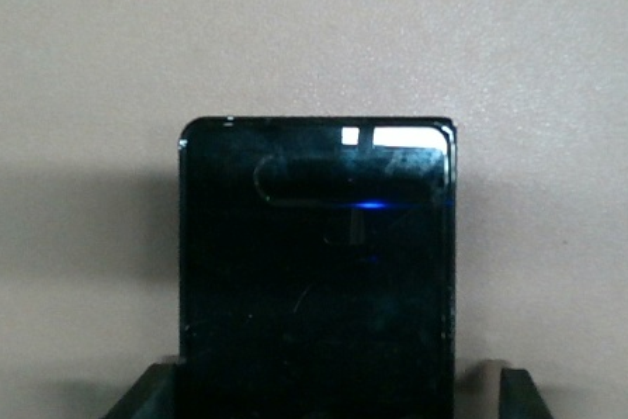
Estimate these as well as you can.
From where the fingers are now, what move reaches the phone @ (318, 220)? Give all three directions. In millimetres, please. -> left: 5 millimeters, up: 53 millimeters and back: 21 millimeters
